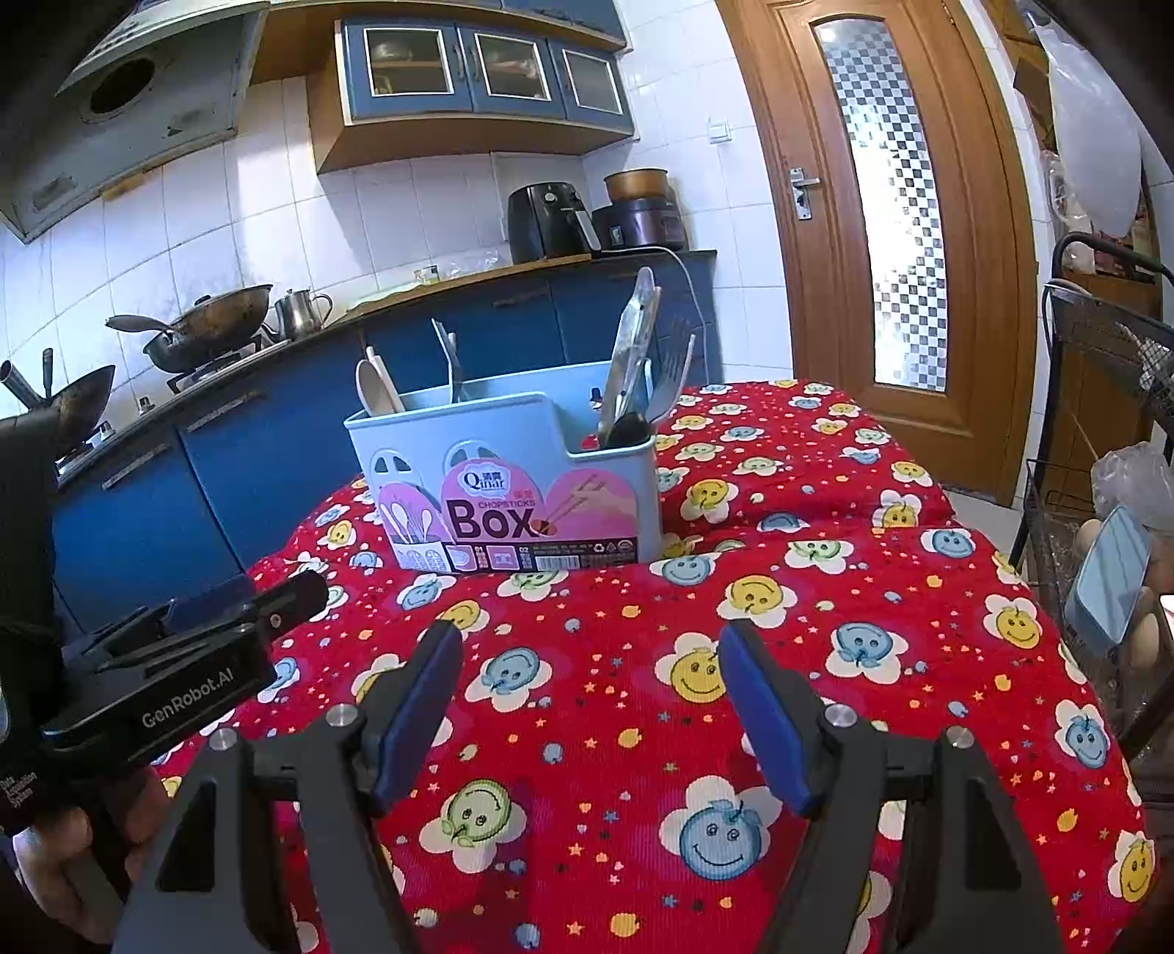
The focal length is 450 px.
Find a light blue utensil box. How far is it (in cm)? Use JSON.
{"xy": [491, 481], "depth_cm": 24.6}
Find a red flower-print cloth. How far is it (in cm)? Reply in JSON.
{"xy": [588, 743], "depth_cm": 15.8}
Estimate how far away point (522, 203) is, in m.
1.12
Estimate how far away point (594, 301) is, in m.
1.08
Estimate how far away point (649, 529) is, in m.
0.26
